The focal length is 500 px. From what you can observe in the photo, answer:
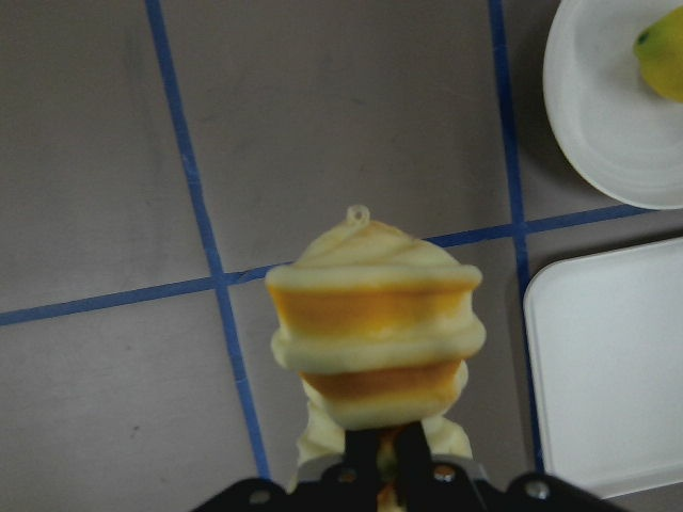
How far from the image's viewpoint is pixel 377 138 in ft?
1.210

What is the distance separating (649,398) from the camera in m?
0.425

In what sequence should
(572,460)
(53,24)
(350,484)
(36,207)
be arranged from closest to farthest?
(350,484)
(53,24)
(36,207)
(572,460)

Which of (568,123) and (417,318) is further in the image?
(568,123)

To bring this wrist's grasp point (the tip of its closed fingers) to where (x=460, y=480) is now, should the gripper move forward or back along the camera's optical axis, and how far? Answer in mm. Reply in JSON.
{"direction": "back", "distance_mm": 49}

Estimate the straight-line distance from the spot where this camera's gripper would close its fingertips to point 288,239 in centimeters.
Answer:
23.8

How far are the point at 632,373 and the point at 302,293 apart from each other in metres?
0.381

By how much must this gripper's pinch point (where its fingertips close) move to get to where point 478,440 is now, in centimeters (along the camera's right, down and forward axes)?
(10.4, 10.1, 26.7)

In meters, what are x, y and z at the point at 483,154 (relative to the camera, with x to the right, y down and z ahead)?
(0.106, -0.077, 0.376)

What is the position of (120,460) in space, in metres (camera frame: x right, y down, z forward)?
(-0.187, 0.171, 0.413)

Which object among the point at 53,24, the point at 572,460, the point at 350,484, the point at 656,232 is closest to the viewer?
the point at 350,484

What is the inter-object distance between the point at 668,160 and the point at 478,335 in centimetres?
31.3

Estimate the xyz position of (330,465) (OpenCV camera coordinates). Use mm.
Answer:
(-3, 51, 120)

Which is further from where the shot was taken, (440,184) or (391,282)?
(440,184)

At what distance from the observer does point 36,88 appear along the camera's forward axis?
34.8cm

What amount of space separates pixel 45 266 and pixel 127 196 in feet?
0.276

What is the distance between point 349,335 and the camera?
0.151 metres

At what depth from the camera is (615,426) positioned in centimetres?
42.9

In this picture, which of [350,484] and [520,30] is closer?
[350,484]

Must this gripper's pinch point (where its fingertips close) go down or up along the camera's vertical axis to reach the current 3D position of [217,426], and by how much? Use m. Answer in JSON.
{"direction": "down", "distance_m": 0.083}

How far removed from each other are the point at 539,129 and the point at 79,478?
46.6 centimetres

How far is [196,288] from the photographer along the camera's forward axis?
1.265 feet

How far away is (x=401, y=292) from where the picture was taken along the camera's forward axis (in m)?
0.155

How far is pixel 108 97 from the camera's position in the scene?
0.352 m

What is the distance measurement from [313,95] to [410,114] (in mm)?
73

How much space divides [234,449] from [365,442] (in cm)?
32.2

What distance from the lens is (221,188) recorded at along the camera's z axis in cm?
37.0
